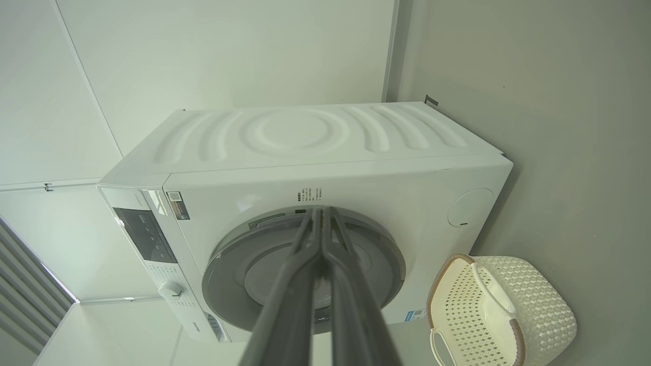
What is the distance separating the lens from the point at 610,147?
0.31m

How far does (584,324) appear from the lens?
0.37 meters

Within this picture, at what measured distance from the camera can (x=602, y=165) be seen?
323 millimetres

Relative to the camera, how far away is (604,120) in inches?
12.33

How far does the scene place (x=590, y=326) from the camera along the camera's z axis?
361mm

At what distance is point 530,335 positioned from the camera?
35.5 centimetres
